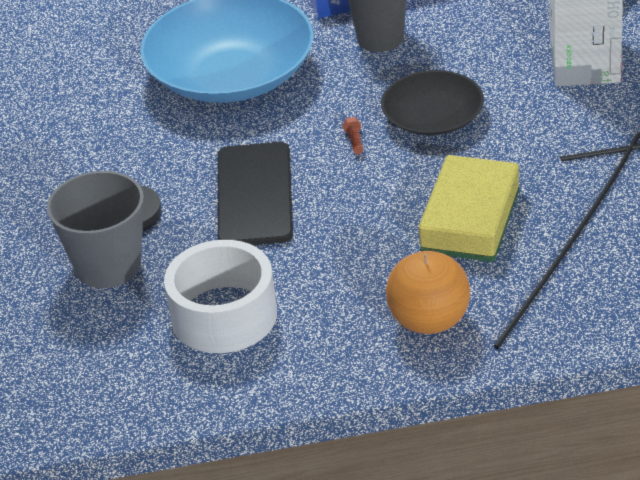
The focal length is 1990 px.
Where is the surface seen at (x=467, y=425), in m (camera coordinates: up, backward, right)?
(-0.239, -2.562, 0.190)

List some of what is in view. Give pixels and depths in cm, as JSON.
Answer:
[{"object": "bolt", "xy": [353, 133], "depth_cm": 190.8}, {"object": "phone", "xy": [255, 193], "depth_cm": 185.8}]

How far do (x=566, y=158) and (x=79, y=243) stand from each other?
465 mm

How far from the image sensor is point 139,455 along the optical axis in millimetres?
1637

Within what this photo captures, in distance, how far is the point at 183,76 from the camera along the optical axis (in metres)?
2.01

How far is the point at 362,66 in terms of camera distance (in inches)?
79.14

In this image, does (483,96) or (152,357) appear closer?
(152,357)

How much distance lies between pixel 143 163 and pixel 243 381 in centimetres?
32.3

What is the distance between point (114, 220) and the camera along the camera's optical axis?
5.954 ft

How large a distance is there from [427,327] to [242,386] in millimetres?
164

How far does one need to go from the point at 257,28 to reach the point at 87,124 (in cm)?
21.0

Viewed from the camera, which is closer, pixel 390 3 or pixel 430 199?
pixel 430 199

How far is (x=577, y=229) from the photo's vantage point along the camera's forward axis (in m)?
1.79

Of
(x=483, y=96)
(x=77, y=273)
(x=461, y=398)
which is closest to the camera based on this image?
(x=461, y=398)

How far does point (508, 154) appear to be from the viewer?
188.4 centimetres

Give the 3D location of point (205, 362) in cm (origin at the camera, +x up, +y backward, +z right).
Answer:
(-10.5, -170.4, -9.8)

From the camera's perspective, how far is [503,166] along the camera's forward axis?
1821mm

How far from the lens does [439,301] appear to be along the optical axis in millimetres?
1664
